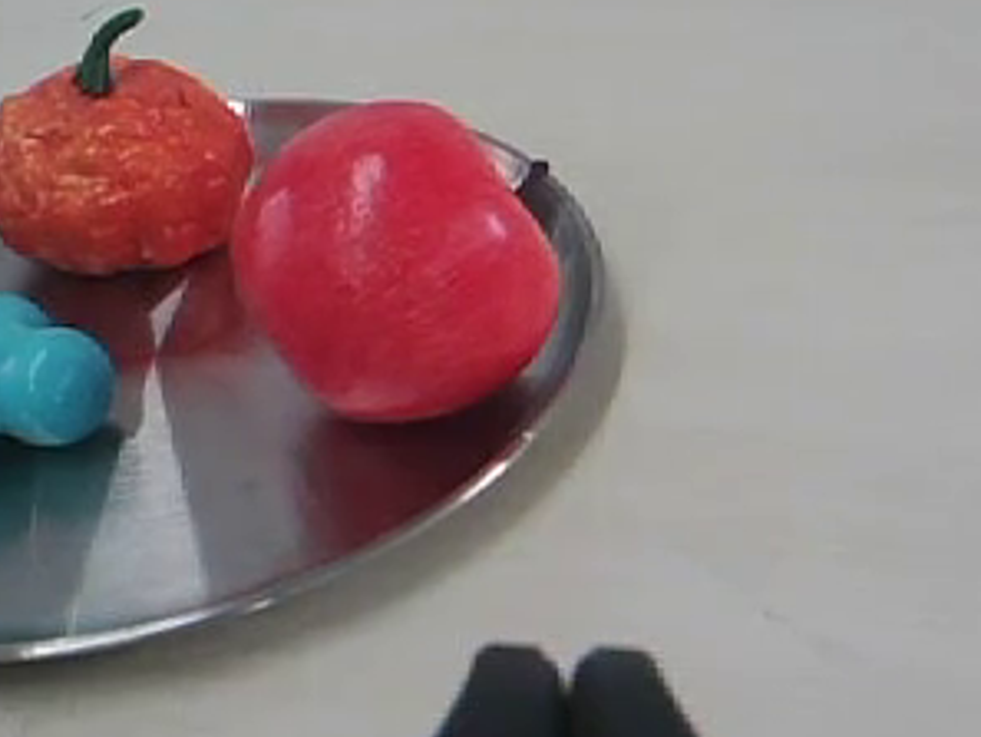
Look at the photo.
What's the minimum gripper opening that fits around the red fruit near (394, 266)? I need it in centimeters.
Approximately 7.1 centimeters
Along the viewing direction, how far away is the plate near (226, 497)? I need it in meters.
Approximately 0.407 meters
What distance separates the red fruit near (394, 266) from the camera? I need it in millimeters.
Approximately 385 millimeters
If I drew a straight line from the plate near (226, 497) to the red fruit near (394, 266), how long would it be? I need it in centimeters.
Approximately 7.5 centimeters
